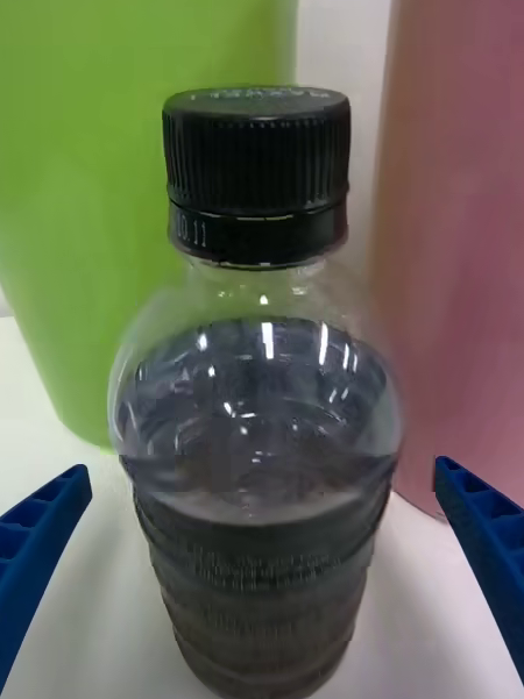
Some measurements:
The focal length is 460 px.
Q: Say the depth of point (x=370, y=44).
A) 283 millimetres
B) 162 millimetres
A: A
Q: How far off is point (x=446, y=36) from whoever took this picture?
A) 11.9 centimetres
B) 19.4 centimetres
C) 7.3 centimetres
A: A
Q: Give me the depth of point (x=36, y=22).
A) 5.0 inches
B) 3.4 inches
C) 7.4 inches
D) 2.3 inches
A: A
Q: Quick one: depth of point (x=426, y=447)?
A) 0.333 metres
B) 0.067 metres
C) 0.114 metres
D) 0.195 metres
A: D
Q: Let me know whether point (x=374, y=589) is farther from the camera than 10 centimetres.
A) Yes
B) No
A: A
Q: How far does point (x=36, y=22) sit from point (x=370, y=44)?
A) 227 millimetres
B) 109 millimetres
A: A
